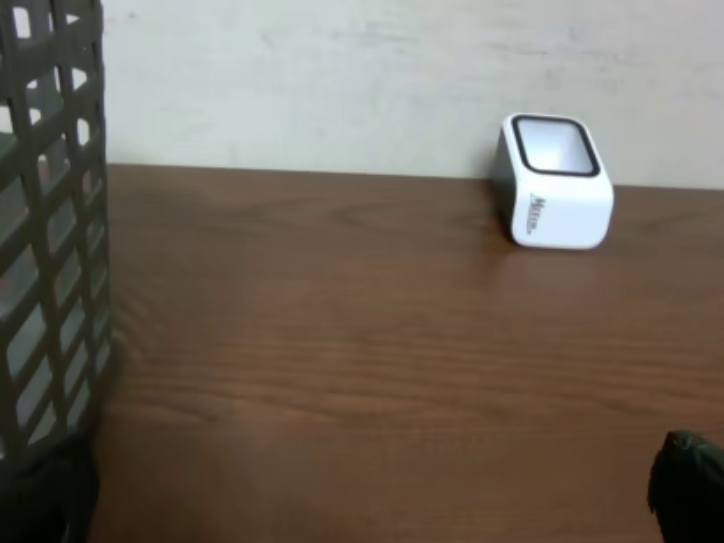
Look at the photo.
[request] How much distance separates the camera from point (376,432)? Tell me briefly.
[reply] The z-distance from the camera to point (376,432) is 31.4 cm.
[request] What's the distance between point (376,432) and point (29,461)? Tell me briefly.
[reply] The estimated distance from point (29,461) to point (376,432) is 24.6 cm.
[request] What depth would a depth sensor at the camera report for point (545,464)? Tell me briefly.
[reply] In camera coordinates, point (545,464) has a depth of 30.6 cm.
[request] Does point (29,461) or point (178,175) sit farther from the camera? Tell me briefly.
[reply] Between point (29,461) and point (178,175), the object deeper in the scene is point (178,175).
